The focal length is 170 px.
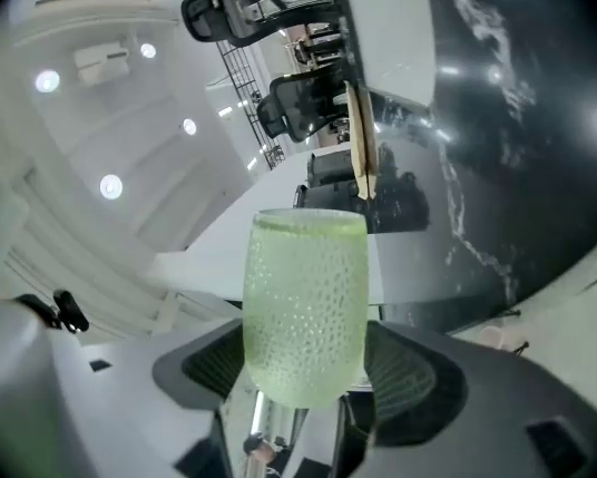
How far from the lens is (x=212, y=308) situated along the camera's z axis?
5.990ft

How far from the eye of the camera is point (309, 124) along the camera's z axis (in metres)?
1.096

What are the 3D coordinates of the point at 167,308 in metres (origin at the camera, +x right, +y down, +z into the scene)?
(-1.430, 0.754, 1.495)

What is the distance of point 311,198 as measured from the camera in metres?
1.316

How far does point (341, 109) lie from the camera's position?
3.369 ft

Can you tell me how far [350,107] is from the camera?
0.969 feet

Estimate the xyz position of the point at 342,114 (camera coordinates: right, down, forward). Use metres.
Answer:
(0.328, -0.939, 1.072)

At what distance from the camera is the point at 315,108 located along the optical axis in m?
1.001

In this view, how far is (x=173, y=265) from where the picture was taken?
1146 mm

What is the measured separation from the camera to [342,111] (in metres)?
1.048

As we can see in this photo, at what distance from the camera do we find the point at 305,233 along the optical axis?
0.249 feet

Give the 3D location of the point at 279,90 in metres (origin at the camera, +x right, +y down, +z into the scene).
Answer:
(-0.122, -0.915, 0.837)

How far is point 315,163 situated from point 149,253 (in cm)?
199.2
